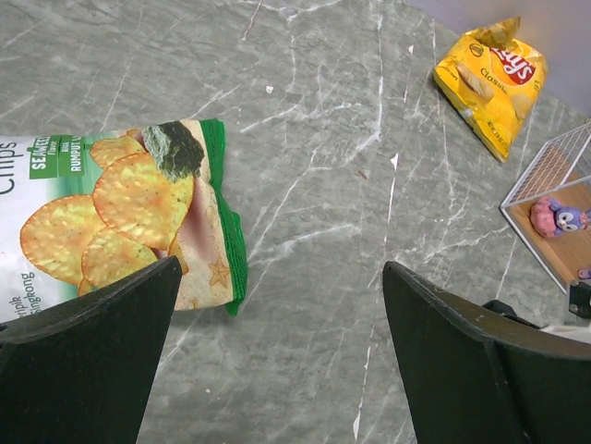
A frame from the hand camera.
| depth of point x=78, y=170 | 23.0 cm |
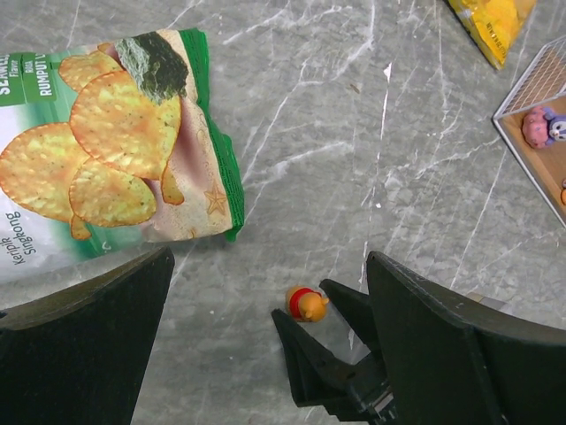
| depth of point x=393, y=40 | 41.7 cm |
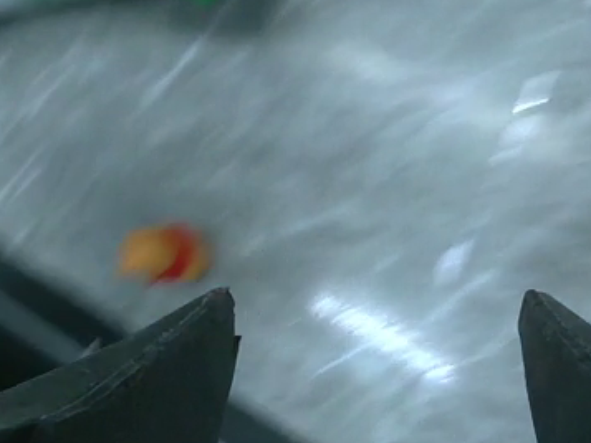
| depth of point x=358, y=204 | 32.4 cm |
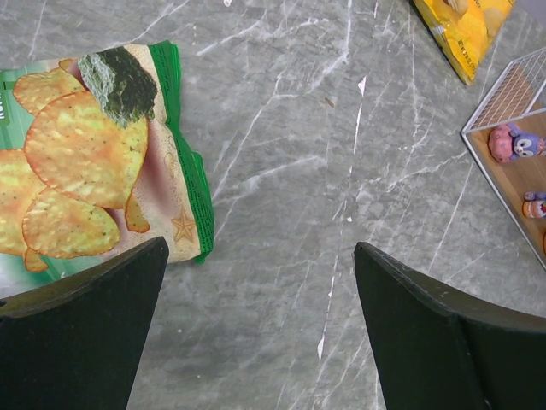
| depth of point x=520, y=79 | 53.5 cm |
